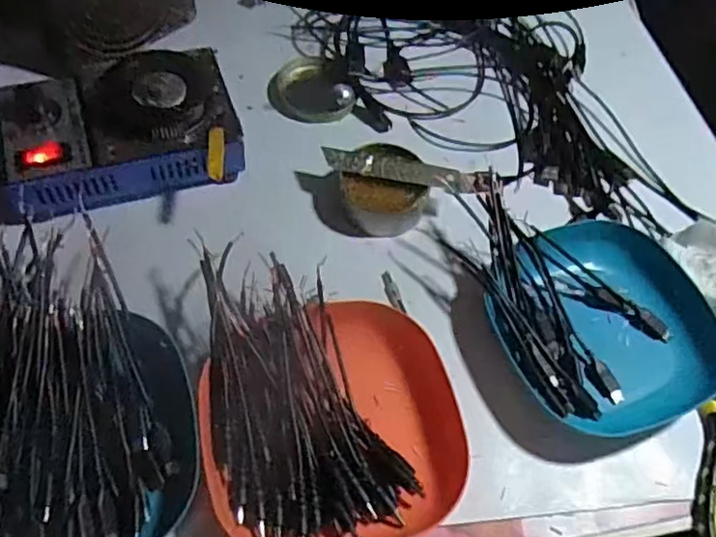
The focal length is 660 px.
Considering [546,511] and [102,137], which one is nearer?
[546,511]

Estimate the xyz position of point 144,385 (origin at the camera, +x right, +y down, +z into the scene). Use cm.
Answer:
(-11.9, 6.5, 36.9)

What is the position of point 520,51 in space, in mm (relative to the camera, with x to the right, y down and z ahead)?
(141, -189, 567)

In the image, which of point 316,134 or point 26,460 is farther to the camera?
point 316,134

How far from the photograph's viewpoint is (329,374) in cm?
38.4

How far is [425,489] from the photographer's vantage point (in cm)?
36.0

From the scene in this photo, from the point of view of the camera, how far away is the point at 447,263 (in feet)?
1.48

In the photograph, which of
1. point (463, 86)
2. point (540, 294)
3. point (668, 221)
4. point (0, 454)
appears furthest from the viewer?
point (463, 86)

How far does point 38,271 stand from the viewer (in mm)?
375

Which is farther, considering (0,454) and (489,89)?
(489,89)

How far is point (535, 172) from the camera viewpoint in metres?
0.50

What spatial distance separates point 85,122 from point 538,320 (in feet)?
1.05

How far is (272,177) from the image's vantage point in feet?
1.58

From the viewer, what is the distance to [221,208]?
46.1 centimetres

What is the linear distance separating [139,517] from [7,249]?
0.542 feet

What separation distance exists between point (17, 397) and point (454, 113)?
369 millimetres

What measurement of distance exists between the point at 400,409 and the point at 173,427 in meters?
0.13

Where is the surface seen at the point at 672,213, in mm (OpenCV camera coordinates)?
(235, -41, 485)

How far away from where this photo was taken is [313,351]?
0.38 metres

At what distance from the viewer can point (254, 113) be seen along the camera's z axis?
1.678 ft

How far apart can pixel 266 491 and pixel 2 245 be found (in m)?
0.20

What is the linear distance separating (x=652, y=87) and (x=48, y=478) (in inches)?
21.70

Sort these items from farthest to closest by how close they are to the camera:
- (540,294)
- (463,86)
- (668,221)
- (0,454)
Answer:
(463,86) > (668,221) > (540,294) > (0,454)
